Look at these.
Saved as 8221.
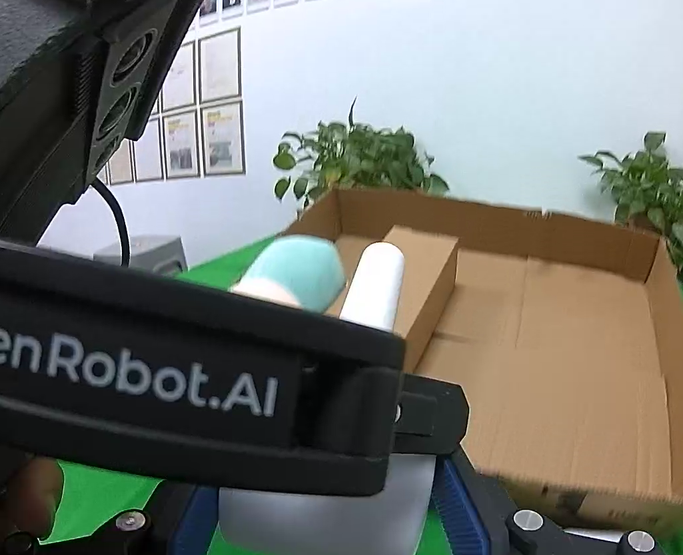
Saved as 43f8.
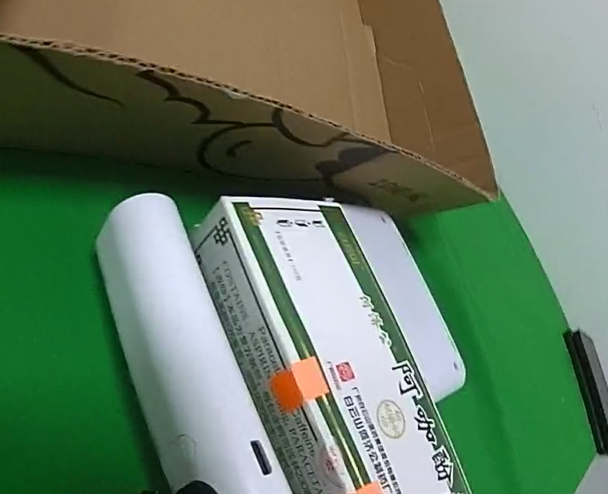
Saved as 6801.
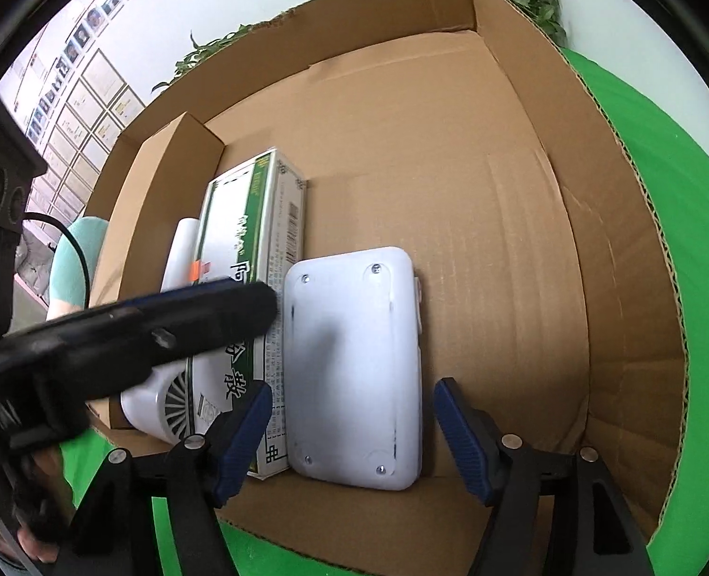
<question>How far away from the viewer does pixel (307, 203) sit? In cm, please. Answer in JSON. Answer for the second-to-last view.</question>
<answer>{"value_cm": 19.7}</answer>
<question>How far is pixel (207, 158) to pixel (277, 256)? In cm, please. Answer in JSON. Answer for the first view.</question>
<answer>{"value_cm": 159.4}</answer>
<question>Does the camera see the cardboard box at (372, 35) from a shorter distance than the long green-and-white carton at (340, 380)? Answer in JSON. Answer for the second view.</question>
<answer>{"value": false}</answer>
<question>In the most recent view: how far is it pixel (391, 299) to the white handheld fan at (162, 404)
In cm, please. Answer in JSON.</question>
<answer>{"value_cm": 14.2}</answer>
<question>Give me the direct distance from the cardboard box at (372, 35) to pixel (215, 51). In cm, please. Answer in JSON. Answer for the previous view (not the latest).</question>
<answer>{"value_cm": 18.0}</answer>
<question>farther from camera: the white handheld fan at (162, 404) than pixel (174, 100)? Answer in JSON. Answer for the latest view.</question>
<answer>{"value": false}</answer>
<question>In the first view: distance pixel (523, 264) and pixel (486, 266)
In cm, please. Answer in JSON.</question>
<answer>{"value_cm": 5.3}</answer>
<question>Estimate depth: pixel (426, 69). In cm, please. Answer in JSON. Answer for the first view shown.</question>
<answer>{"value_cm": 128.3}</answer>
